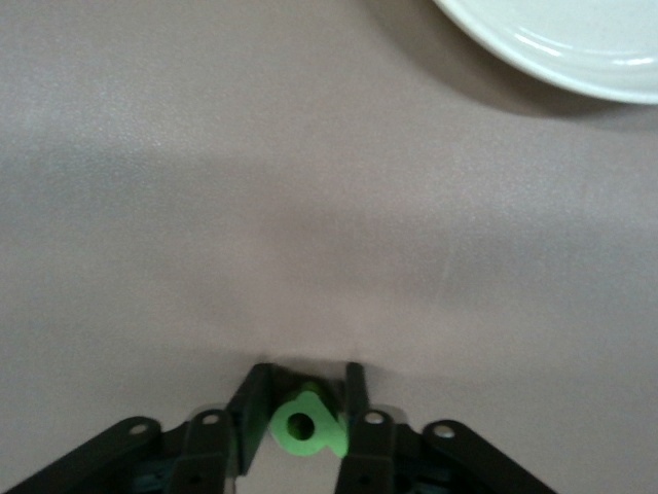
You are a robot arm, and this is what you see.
The point at x=627, y=96 — depth in centimetres?
=> around 11.9 cm
Straight-line distance, the point at x=356, y=253 to the point at x=80, y=67 in centimetres?
=> around 11.5 cm
What distance separates the point at x=80, y=67 from the camera in centimetres?
=> around 13.5 cm
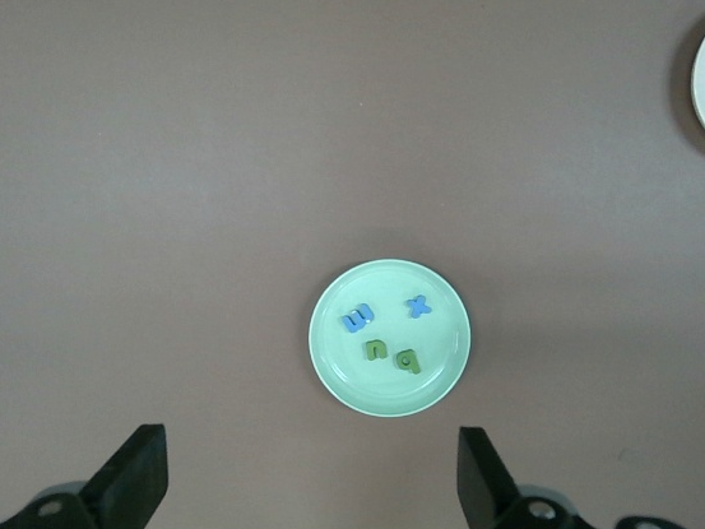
The point at x=1, y=440 — depth in centimetres?
=> around 64.7 cm
Straight-line distance, the point at x=434, y=324 to the point at x=114, y=377 in centimetres?
=> around 42.4 cm
What distance separates the point at x=434, y=324 from the camera in centimetres?
=> around 63.1 cm
